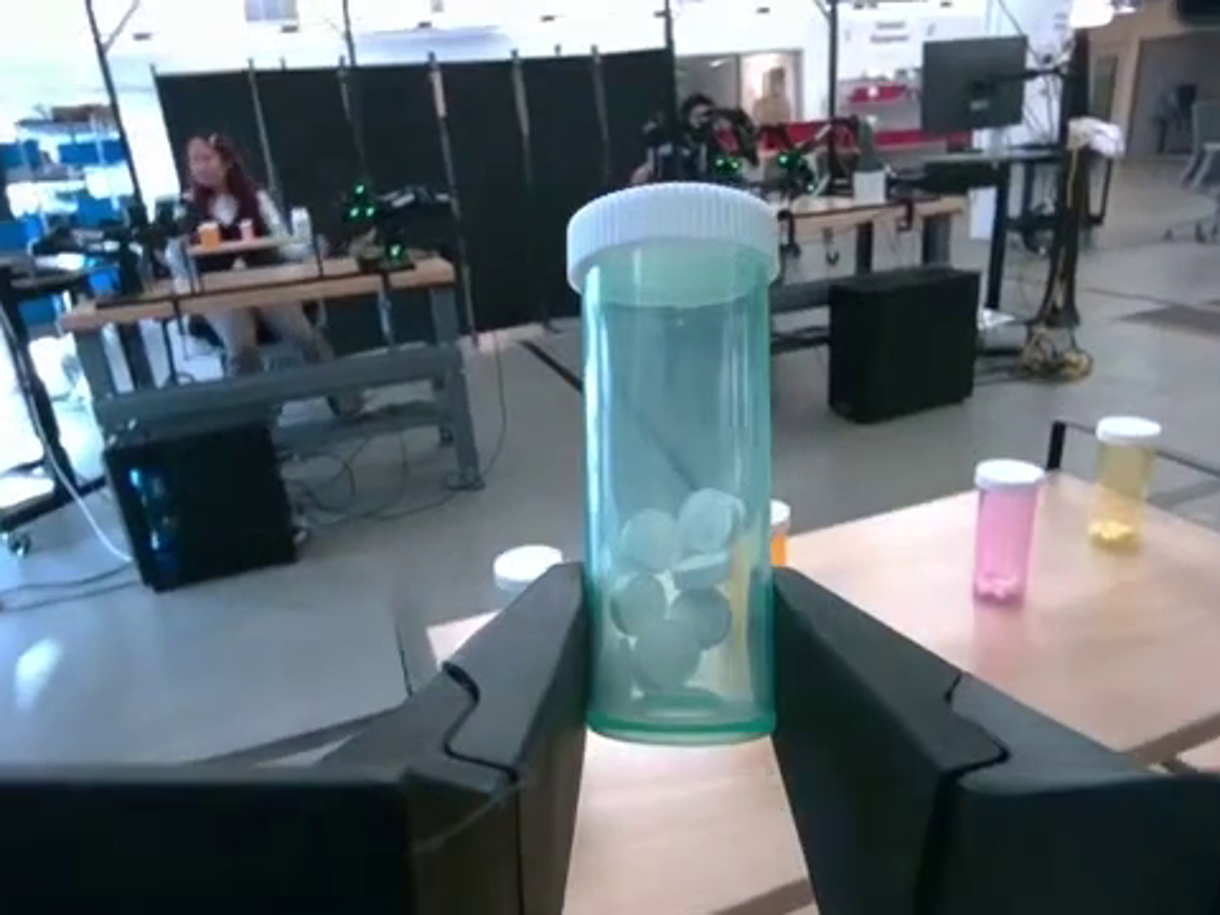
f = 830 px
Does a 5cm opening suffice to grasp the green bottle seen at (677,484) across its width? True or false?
true

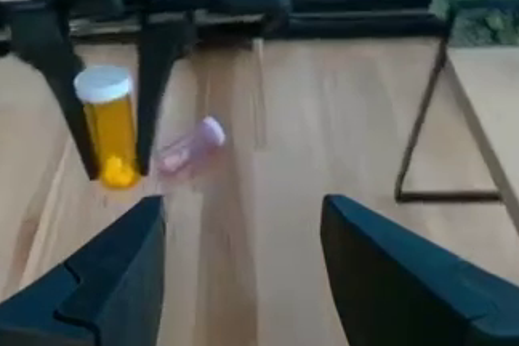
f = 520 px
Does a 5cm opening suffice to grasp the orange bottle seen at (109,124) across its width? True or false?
true

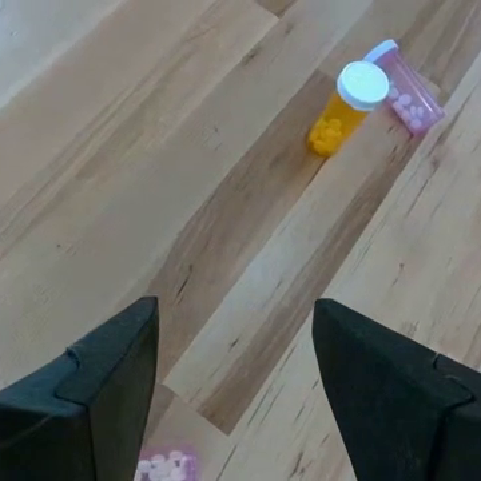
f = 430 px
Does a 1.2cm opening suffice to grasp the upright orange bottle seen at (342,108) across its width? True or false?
false

